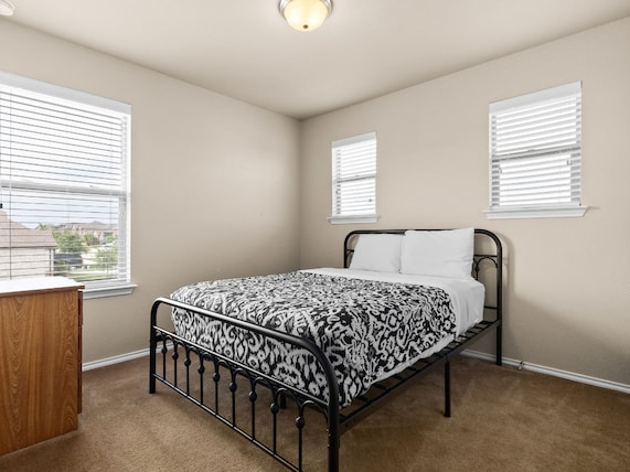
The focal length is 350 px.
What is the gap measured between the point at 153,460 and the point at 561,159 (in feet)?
10.9

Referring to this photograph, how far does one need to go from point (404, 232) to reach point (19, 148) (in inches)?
128

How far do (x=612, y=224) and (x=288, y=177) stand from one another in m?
3.15

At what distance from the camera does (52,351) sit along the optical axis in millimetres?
1787

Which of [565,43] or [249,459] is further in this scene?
[565,43]

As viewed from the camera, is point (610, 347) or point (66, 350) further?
point (610, 347)

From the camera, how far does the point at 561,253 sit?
274 cm

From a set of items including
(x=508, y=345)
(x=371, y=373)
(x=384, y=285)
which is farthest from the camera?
(x=508, y=345)

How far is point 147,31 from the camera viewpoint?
251 cm

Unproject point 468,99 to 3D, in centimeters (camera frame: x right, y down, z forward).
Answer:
(137, -122, 318)

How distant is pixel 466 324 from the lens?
2.49 meters

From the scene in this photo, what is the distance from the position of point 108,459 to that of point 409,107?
142 inches

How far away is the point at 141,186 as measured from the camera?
304 centimetres

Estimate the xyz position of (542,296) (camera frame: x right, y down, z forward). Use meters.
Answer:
(1.79, 0.47, 2.83)

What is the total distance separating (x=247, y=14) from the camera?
2339 mm

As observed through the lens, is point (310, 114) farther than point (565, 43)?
Yes

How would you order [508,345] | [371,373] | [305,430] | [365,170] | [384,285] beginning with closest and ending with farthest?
[371,373]
[305,430]
[384,285]
[508,345]
[365,170]

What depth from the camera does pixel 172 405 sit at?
7.06 feet

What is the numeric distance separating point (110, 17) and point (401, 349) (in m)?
2.82

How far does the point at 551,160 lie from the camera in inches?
110

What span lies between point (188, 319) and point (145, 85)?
7.18ft

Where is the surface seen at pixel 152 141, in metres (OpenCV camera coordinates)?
(-1.47, -0.86, 3.11)

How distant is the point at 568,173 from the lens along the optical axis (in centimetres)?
273
